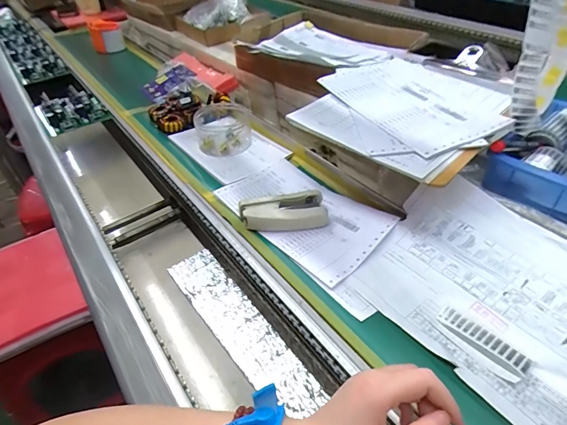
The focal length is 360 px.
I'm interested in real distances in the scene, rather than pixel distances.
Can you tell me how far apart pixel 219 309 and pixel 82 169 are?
25.67 inches

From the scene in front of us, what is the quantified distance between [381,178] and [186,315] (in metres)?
0.372

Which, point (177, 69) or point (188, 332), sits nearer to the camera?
point (188, 332)

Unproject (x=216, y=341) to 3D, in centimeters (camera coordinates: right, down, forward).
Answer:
(-9.2, 17.7, 50.0)

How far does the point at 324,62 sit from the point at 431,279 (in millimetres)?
419

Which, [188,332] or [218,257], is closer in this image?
[188,332]

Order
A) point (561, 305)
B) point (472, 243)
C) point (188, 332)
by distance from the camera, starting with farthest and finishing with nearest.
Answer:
point (188, 332), point (472, 243), point (561, 305)

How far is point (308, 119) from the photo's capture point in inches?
19.28

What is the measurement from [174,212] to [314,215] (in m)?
0.292

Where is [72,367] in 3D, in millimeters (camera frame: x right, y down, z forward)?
(-481, 353, 831)

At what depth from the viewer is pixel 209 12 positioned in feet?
3.292

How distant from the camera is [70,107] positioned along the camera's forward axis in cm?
86.1

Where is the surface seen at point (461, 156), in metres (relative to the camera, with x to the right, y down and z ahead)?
(0.202, -0.063, 0.413)

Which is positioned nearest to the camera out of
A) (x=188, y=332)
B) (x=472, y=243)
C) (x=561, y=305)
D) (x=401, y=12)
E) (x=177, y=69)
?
(x=561, y=305)

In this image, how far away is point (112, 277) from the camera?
459 mm

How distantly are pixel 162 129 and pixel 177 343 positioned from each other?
410 millimetres

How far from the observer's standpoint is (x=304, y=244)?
1.576 ft

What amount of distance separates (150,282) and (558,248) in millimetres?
554

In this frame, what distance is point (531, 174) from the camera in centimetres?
43.7

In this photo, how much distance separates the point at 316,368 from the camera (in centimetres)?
46.9

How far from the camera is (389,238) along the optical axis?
1.517 feet

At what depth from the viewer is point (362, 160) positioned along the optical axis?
2.374 feet
